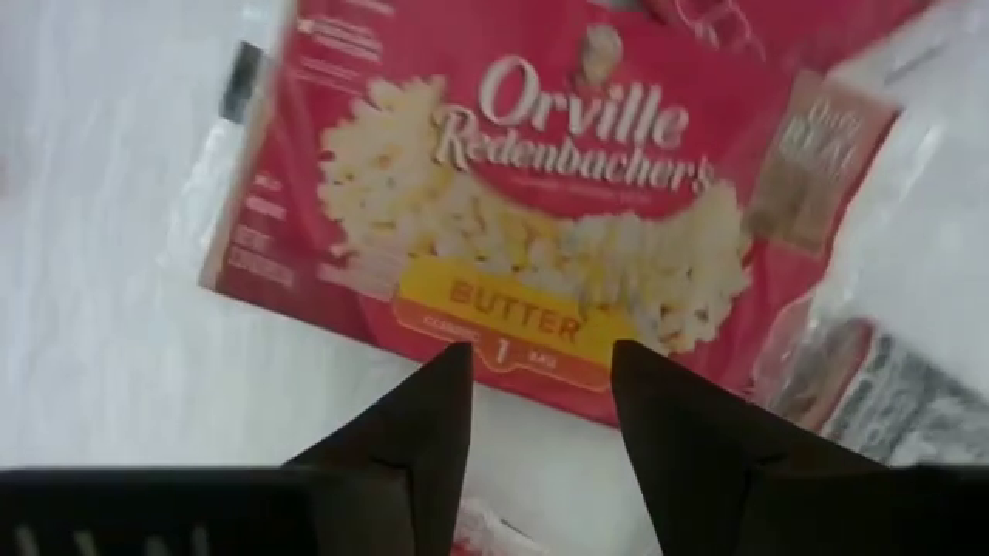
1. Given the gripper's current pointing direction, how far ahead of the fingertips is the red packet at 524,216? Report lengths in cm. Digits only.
2.7
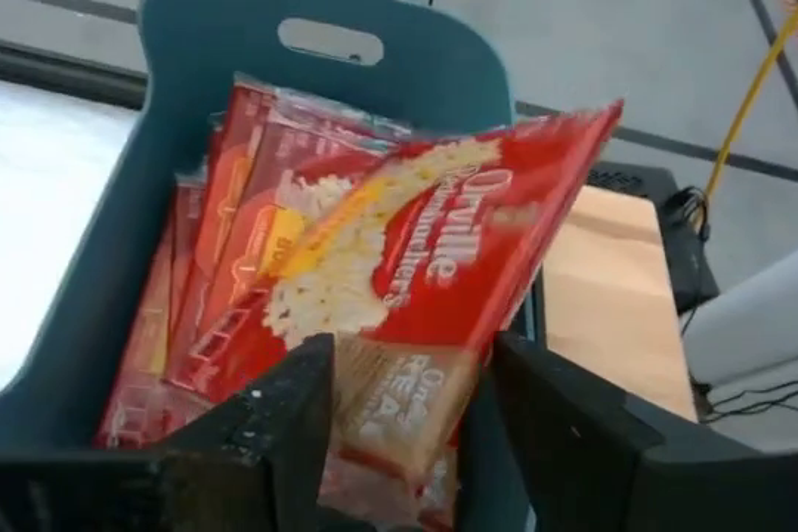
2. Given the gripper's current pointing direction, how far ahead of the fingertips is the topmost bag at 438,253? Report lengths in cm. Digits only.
2.5
